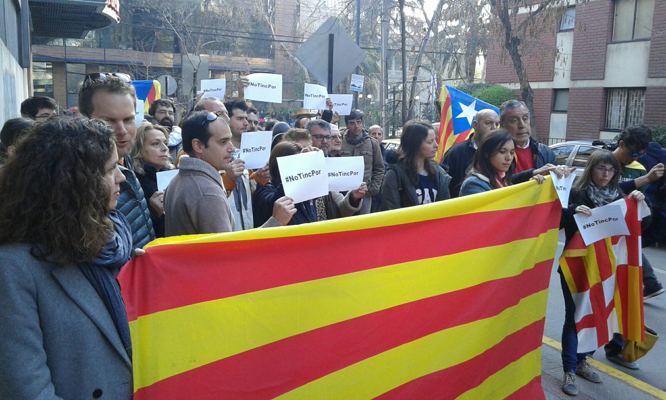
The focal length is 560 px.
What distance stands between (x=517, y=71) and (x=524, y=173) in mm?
14678

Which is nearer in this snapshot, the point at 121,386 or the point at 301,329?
the point at 121,386

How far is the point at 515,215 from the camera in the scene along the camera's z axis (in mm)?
3330

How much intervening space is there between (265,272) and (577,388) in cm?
316

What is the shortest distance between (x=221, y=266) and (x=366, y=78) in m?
40.5

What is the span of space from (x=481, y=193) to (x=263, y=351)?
1562mm

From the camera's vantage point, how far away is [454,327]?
2.90m

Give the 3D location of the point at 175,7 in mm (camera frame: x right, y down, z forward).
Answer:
(-10639, -13000, 38000)

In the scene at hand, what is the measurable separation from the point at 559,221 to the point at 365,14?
901 inches

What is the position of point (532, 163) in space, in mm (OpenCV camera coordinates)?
(1819, -328, 5129)

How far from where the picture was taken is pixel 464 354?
2.96 meters

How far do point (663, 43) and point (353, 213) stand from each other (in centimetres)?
1860

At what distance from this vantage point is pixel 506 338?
10.6 ft

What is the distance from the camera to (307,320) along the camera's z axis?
2.40 m

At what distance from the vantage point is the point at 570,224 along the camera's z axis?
440 centimetres

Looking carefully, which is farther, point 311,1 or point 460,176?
point 311,1

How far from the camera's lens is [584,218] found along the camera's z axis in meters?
4.16

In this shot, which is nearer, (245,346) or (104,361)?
(104,361)

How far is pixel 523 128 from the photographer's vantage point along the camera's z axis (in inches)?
198

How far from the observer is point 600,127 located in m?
21.0

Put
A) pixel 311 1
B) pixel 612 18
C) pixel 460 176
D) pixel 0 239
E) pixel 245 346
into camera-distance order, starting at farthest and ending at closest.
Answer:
1. pixel 311 1
2. pixel 612 18
3. pixel 460 176
4. pixel 245 346
5. pixel 0 239

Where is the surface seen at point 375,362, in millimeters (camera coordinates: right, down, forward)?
(194, 748, 2590)

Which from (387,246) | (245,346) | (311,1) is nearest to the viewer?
(245,346)
